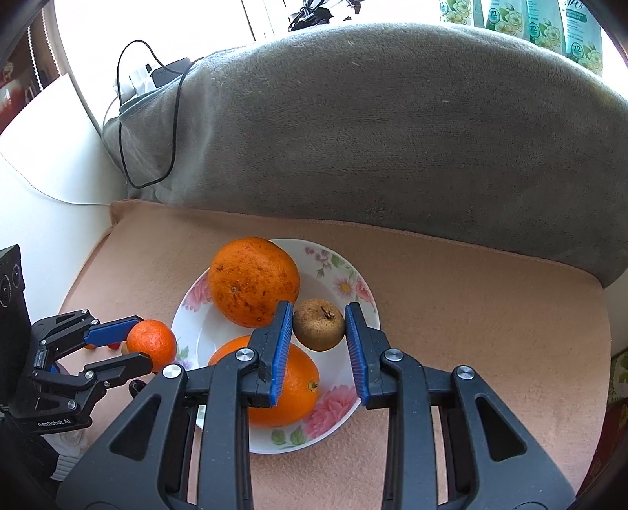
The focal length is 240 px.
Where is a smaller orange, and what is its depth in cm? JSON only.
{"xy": [149, 337], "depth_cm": 13.2}
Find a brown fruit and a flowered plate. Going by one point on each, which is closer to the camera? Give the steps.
Brown fruit: at (317, 321), depth ≈ 11.3 cm
Flowered plate: at (328, 277), depth ≈ 19.7 cm
Depths: 11.3 < 19.7
Closer to the camera: brown fruit
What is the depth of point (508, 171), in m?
0.119
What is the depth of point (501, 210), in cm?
14.5
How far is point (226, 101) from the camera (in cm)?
15.5
